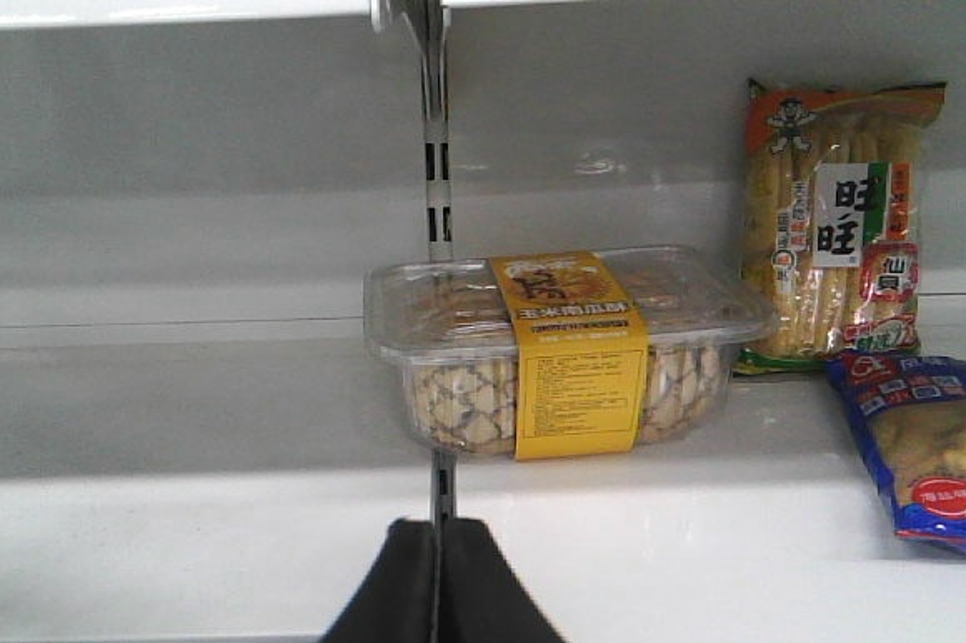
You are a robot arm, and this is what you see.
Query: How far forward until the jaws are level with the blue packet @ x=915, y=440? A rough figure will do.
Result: 0.31 metres
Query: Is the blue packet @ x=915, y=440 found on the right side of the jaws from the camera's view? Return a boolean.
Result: true
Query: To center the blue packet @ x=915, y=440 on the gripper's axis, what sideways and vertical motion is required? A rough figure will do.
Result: right: 0.26 metres; down: 0.13 metres
